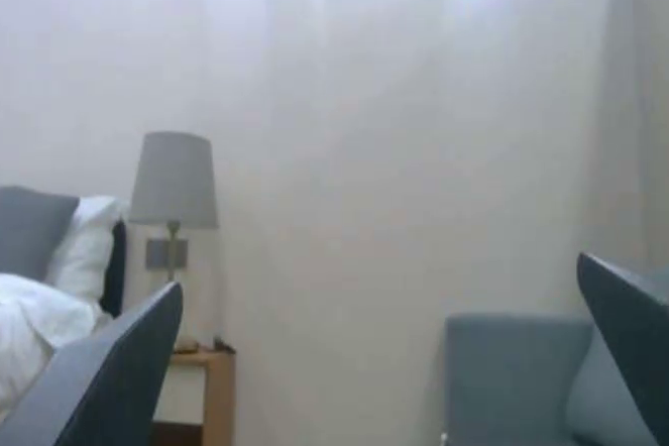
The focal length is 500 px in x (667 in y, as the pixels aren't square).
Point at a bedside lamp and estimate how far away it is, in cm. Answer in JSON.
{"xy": [174, 184], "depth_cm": 173.8}
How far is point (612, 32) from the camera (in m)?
1.982
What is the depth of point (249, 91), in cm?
206.9
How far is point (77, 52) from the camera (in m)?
2.120
